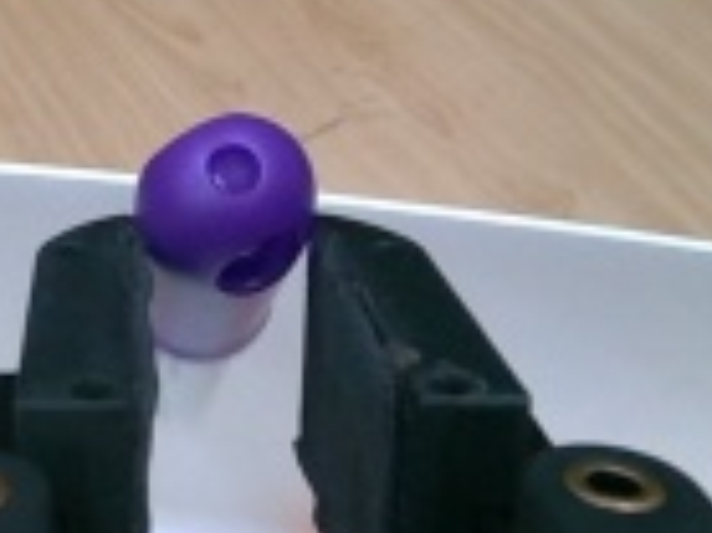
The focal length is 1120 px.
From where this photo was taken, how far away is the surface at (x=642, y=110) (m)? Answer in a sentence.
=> The camera sees the surface at (x=642, y=110) at a depth of 0.471m.
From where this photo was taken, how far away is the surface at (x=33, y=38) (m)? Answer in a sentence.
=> The camera sees the surface at (x=33, y=38) at a depth of 0.459m.
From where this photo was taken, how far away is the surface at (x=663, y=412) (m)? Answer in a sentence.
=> The camera sees the surface at (x=663, y=412) at a depth of 0.260m.
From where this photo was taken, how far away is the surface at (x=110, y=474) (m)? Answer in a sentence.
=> The camera sees the surface at (x=110, y=474) at a depth of 0.072m.
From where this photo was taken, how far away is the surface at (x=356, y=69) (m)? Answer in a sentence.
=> The camera sees the surface at (x=356, y=69) at a depth of 0.469m.
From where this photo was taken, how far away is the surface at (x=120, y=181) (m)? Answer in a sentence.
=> The camera sees the surface at (x=120, y=181) at a depth of 0.216m.
